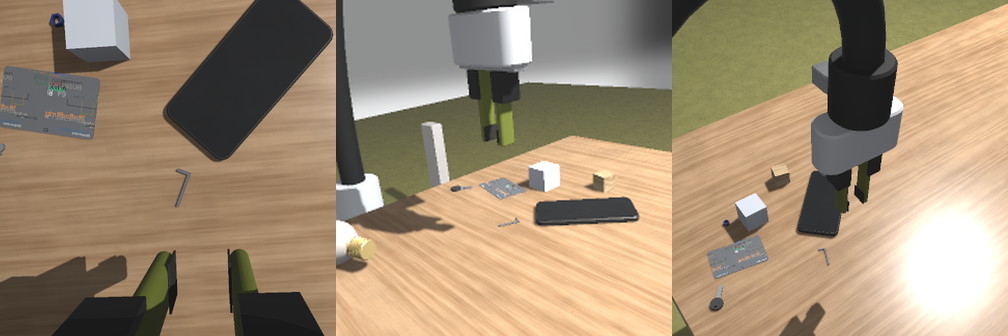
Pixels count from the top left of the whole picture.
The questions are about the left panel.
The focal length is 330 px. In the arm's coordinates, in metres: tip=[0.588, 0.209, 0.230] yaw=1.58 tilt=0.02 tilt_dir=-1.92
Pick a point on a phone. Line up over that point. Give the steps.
Phone: pixel (248, 73)
Spot straight below the gripper: (212, 215)
Offset right in the image ≈ 0.034 m
Offset up in the image ≈ 0.120 m
Image right, in the arm's axes = (cos(yaw), sin(yaw)) = (cos(1.58), sin(1.58)) = (-0.009, 1.000)
Image up, in the arm's axes = (-sin(yaw), cos(yaw)) = (-1.000, -0.009)
Move = offset right × image right + offset up × image up = 0.034 × (-0.009, 1.000) + 0.120 × (-1.000, -0.009) = (-0.120, 0.033) m
Target = tip + move = (0.588, 0.209) + (-0.120, 0.033) = (0.468, 0.242) m
Length of the move = √((-0.120)² + 0.033²) = 0.124 m
Lined up before the move (within 0.02 m)? 0.124 ≥ 0.02, so no
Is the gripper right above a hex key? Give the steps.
Hex key: pixel (184, 185)
Spot straight below the gripper: (212, 215)
Offset right in the image ≈ -0.024 m
Offset up in the image ≈ 0.027 m
Image right, in the arm's axes = (cos(yaw), sin(yaw)) = (cos(1.58), sin(1.58)) = (-0.009, 1.000)
Image up, in the arm's axes = (-sin(yaw), cos(yaw)) = (-1.000, -0.009)
Move = offset right × image right + offset up × image up = -0.024 × (-0.009, 1.000) + 0.027 × (-1.000, -0.009) = (-0.027, -0.024) m
Target = tip + move = (0.588, 0.209) + (-0.027, -0.024) = (0.561, 0.185) m
Length of the move = √((-0.027)² + (-0.024)²) = 0.036 m
Lined up (within 0.02 m)? 0.036 ≥ 0.02, so no
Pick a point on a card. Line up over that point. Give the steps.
Card: pixel (49, 102)
Spot straight below the gripper: (212, 215)
Offset right in the image ≈ -0.141 m
Offset up in the image ≈ 0.104 m
Image right, in the arm's axes = (cos(yaw), sin(yaw)) = (cos(1.58), sin(1.58)) = (-0.009, 1.000)
Image up, in the arm's axes = (-sin(yaw), cos(yaw)) = (-1.000, -0.009)
Move = offset right × image right + offset up × image up = -0.141 × (-0.009, 1.000) + 0.104 × (-1.000, -0.009) = (-0.103, -0.142) m
Target = tip + move = (0.588, 0.209) + (-0.103, -0.142) = (0.485, 0.067) m
Length of the move = √((-0.103)² + (-0.142)²) = 0.175 m
Lined up before the move (within 0.02 m)? 0.175 ≥ 0.02, so no
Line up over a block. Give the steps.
Block: pixel (97, 30)
Spot straight below the gripper: (212, 215)
Offset right in the image ≈ -0.081 m
Offset up in the image ≈ 0.150 m
Image right, in the arm's axes = (cos(yaw), sin(yaw)) = (cos(1.58), sin(1.58)) = (-0.009, 1.000)
Image up, in the arm's axes = (-sin(yaw), cos(yaw)) = (-1.000, -0.009)
Move = offset right × image right + offset up × image up = -0.081 × (-0.009, 1.000) + 0.150 × (-1.000, -0.009) = (-0.149, -0.082) m
Target = tip + move = (0.588, 0.209) + (-0.149, -0.082) = (0.439, 0.127) m
Length of the move = √((-0.149)² + (-0.082)²) = 0.170 m
Lined up before the move (within 0.02 m)? 0.170 ≥ 0.02, so no
